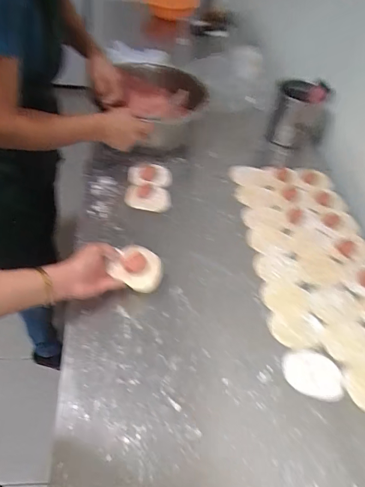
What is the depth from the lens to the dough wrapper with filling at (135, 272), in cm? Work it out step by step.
Edges: (116, 250), (162, 277)
Real size parallel to the image plane: about 8.9 cm
Size in the image = sqrt((162 - 116)^2 + (277 - 250)^2) = 53 px
Focal length: about 380 px
Distance from the camera = focal length * real size / size in the image = 380 * 8.9 / 53 = 63.8 cm
